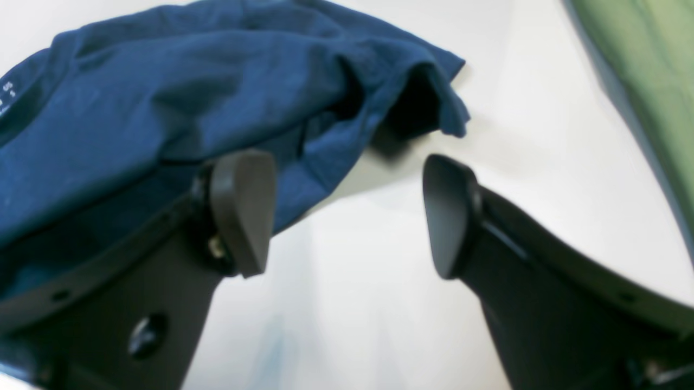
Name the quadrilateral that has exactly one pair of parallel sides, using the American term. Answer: a trapezoid
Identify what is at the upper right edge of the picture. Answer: It is a piece of green fabric.
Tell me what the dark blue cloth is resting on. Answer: The dark blue cloth is resting on a smooth white surface.
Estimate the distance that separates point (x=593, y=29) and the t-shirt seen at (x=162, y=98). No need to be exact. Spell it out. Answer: thirty-one centimetres
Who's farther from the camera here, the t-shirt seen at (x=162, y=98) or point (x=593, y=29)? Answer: point (x=593, y=29)
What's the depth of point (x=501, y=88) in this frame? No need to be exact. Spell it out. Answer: twenty-two centimetres
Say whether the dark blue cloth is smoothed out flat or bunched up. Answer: bunched up
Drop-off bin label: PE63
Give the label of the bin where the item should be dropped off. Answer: The item should go in the bin labelled PE63.
